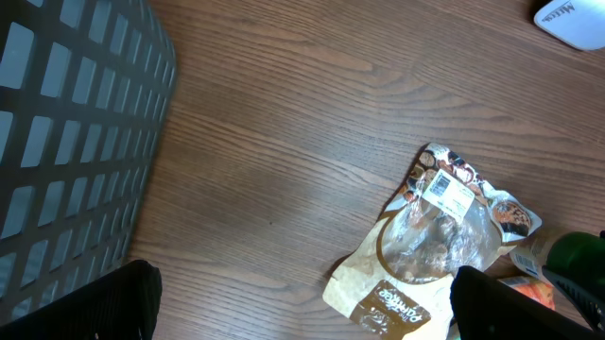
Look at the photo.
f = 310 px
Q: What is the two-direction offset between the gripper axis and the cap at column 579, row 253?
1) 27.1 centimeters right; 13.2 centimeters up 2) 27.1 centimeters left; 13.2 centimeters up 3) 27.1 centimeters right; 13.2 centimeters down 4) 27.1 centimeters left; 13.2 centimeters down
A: 3) 27.1 centimeters right; 13.2 centimeters down
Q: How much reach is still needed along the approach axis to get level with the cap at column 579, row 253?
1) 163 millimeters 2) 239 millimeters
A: 1) 163 millimeters
